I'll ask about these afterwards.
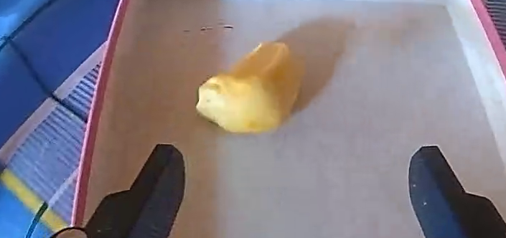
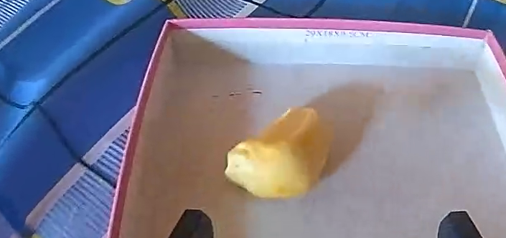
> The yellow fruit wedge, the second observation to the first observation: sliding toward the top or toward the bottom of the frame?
toward the top
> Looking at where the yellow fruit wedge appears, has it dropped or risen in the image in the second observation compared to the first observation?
dropped
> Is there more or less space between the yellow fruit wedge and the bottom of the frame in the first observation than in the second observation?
more
